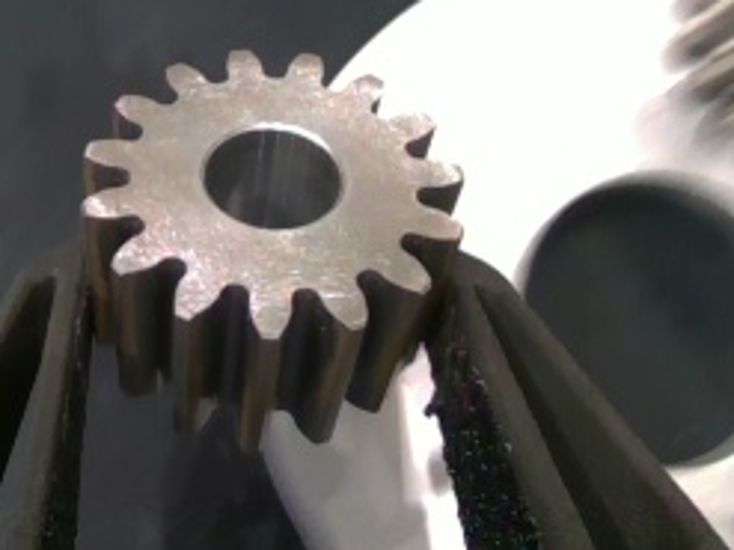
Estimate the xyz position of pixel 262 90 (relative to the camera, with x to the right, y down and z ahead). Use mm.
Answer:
(-13, -23, 118)

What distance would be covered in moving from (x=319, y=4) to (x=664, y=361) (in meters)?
0.091

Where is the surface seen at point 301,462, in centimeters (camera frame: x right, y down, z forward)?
(-1.2, 3.3, 17.2)

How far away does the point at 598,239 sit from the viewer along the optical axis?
0.623 feet

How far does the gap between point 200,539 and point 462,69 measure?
0.319 ft

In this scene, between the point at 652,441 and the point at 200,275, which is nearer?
the point at 200,275

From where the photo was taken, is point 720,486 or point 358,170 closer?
point 358,170

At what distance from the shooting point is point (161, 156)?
11.0 centimetres

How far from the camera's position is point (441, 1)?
0.182m

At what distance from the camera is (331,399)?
0.361ft

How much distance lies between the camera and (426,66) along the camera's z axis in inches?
7.10

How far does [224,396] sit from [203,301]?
0.059 feet

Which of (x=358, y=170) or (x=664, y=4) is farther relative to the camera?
(x=664, y=4)

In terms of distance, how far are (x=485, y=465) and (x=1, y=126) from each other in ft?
0.382

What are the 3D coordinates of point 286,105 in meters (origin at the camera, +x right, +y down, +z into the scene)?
(-0.010, -0.020, 0.118)

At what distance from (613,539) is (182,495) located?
98mm

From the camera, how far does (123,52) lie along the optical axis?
0.177 m

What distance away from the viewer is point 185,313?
99 millimetres

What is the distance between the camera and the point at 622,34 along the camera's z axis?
0.188 meters

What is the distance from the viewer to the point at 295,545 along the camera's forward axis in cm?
17.5
